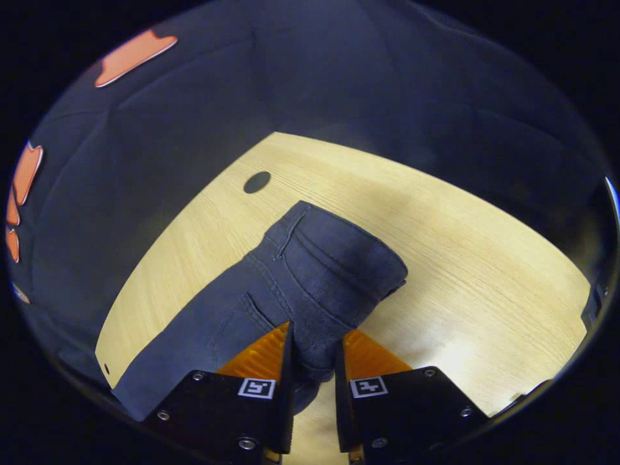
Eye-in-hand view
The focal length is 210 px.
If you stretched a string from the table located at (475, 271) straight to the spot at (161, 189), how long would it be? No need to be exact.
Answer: Around 52 centimeters, point to point.
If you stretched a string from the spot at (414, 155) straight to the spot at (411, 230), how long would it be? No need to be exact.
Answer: Around 55 centimeters, point to point.
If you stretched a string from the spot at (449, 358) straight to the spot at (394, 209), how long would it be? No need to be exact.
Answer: Around 19 centimeters, point to point.
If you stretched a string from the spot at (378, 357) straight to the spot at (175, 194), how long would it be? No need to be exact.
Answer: Around 45 centimeters, point to point.
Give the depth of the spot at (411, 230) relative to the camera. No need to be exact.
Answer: 21 centimeters from the camera.
